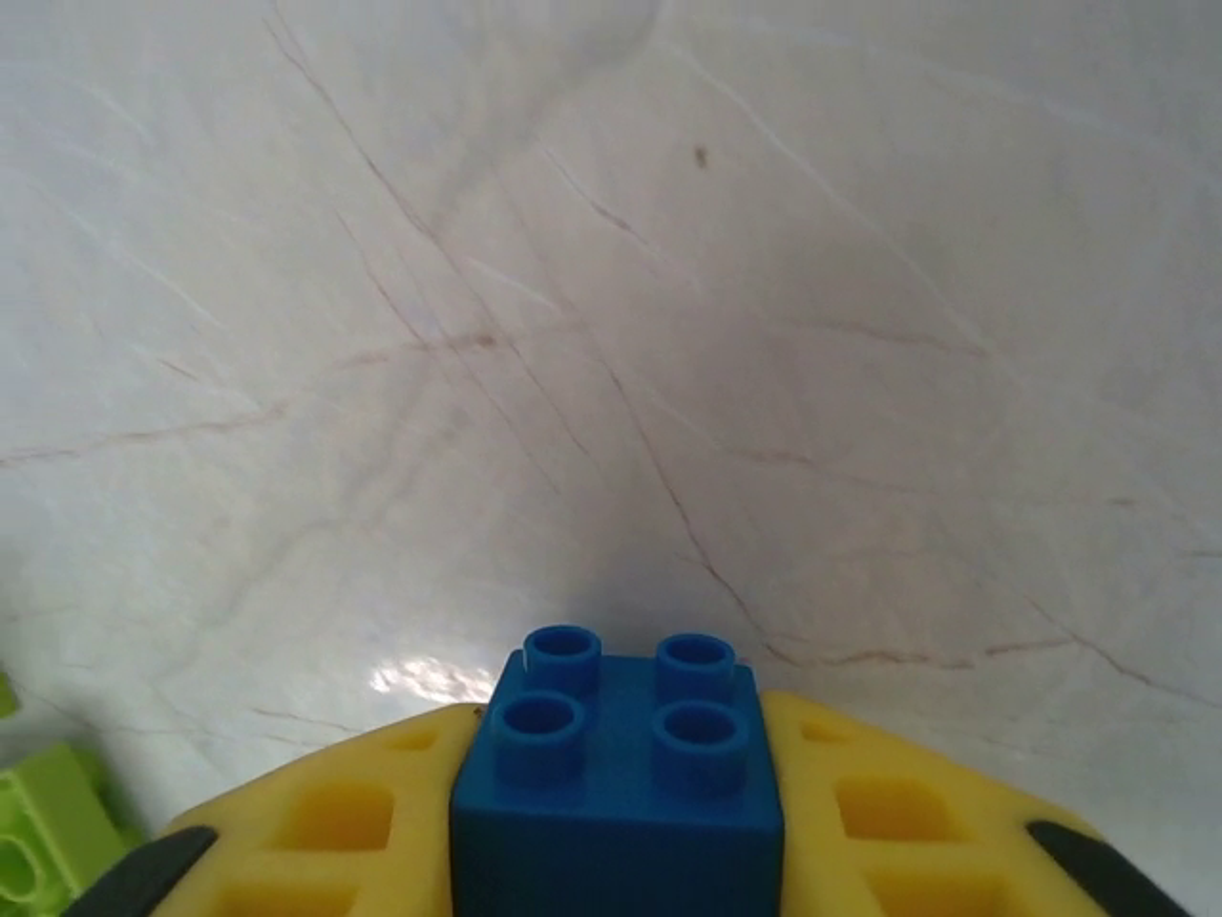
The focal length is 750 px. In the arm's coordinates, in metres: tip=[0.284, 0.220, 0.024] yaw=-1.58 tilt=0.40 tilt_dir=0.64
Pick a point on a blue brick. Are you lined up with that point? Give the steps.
Blue brick: pixel (613, 793)
Going straight down, the gripper lands at: (614, 744)
Error right in the image: about 0.005 m
Error up in the image: about 0.007 m (measured parallel to the ground, though from here the point appears below the landing spot)
Image right, in the arm's axes = (cos(yaw), sin(yaw)) = (cos(-1.58), sin(-1.58)) = (-0.009, -1.000)
Image up, in the arm's axes = (-sin(yaw), cos(yaw)) = (1.000, -0.009)
Move = error right * image right + error up * image up = 0.005 * (-0.009, -1.000) + 0.007 * (1.000, -0.009) = (0.007, -0.005) m
Goal = tip + move = (0.284, 0.220) + (0.007, -0.005) = (0.291, 0.215) m
Distance to move = sqrt(0.007^2 + (-0.005)^2) = 0.009 m
Lined up (within 0.02 m)? 0.009 < 0.02, so yes
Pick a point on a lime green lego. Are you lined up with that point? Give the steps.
Lime green lego: pixel (62, 835)
Going straight down, the gripper lands at: (614, 744)
Error right in the image: about -0.097 m
Error up in the image: about -0.031 m
Image right, in the arm's axes = (cos(yaw), sin(yaw)) = (cos(-1.58), sin(-1.58)) = (-0.009, -1.000)
Image up, in the arm's axes = (-sin(yaw), cos(yaw)) = (1.000, -0.009)
Move = error right * image right + error up * image up = -0.097 * (-0.009, -1.000) + (-0.031) * (1.000, -0.009) = (-0.030, 0.097) m
Goal = tip + move = (0.284, 0.220) + (-0.030, 0.097) = (0.254, 0.317) m
Distance to move = sqrt((-0.030)^2 + 0.097^2) = 0.102 m
Lined up (within 0.02 m)? 0.102 >= 0.02, so no
